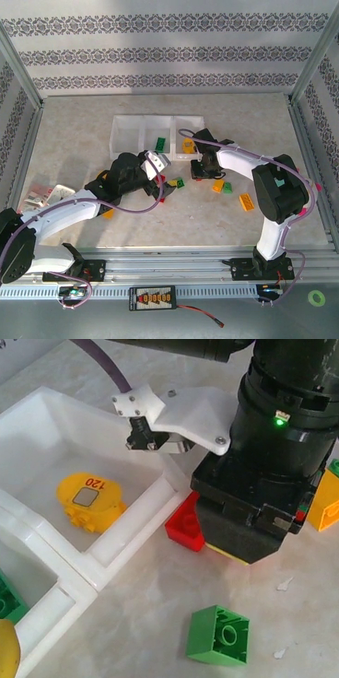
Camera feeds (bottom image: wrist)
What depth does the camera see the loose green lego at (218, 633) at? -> The depth is 0.243 metres.
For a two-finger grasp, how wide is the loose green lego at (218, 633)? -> Somewhere near 0.042 metres.
